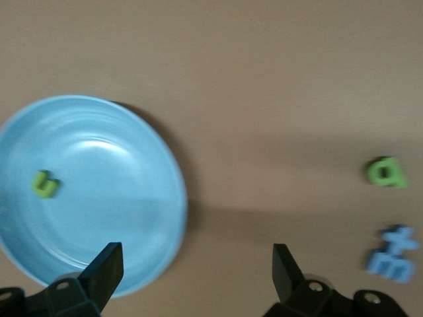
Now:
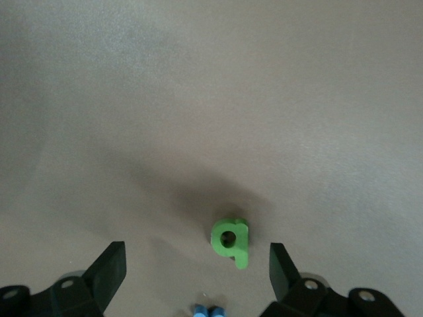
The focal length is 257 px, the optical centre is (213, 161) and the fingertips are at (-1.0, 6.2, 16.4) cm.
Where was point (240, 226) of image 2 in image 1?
[391, 160]
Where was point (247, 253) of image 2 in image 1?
[405, 175]
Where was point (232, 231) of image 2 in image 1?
[387, 166]
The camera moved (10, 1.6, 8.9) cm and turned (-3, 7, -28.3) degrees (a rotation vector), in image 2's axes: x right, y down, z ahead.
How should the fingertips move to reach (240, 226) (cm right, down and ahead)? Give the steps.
Same point in image 1: (391, 160)
Lens distortion: small
Without the rotation = (391, 160) rotated by (3, -7, 28.3) degrees = (332, 219)
Disparity in x = 332 - 240 = 92 px
Pixels from centre = 332 - 213 = 119 px
Depth = (focal length * move right - pixels from centre * move ahead) / disparity = (257 * 10 - 119 * 8.9) / 92 = (2570 - 1059.1) / 92 = 1510.9 / 92 = 16.4 cm
Right of the camera = (x - centre x) * depth / focal length = (240 - 213) * 16.4 / 257 = 1.7 cm
Down from the camera = (y - centre y) * depth / focal length = (226 - 161) * 16.4 / 257 = 4.1 cm
Offset = (right, down, depth) - fingertips = (1.7, 4.1, 16.4) - (-1.0, 6.2, 16.4) = (2.7, -2.1, 0.0) cm
Would closing now pinch that exact spot? no
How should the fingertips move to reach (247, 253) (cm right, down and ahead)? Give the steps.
Same point in image 1: (405, 175)
Lens distortion: small
Without the rotation = (405, 175) rotated by (3, -7, 28.3) degrees = (336, 236)
Disparity in x = 336 - 247 = 89 px
Pixels from centre = 336 - 213 = 123 px
Depth = (focal length * move right - pixels from centre * move ahead) / disparity = (257 * 10 - 123 * 8.9) / 89 = (2570 - 1094.7) / 89 = 1475.3 / 89 = 16.6 cm
Right of the camera = (x - centre x) * depth / focal length = (247 - 213) * 16.6 / 257 = 2.2 cm
Down from the camera = (y - centre y) * depth / focal length = (253 - 161) * 16.6 / 257 = 5.9 cm
Offset = (right, down, depth) - fingertips = (2.2, 5.9, 16.6) - (-1.0, 6.2, 16.4) = (3.2, -0.3, 0.2) cm
Would closing now pinch that exact spot? maybe
